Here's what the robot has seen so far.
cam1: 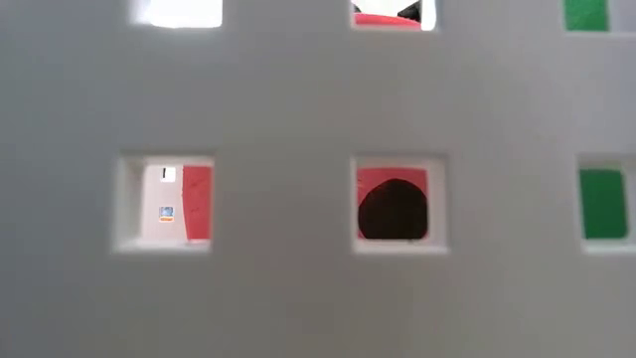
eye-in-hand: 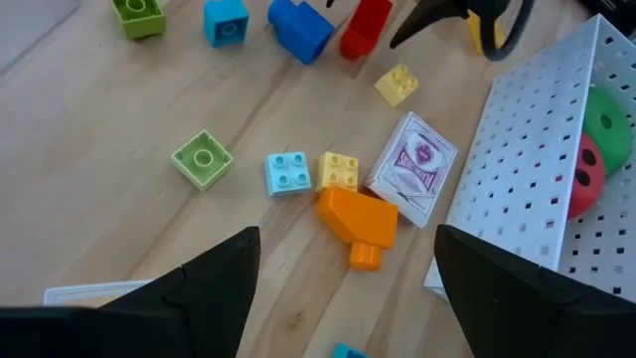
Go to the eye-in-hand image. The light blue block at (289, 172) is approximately 36 mm in width.
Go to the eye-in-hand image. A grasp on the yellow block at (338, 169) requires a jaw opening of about 36 mm.
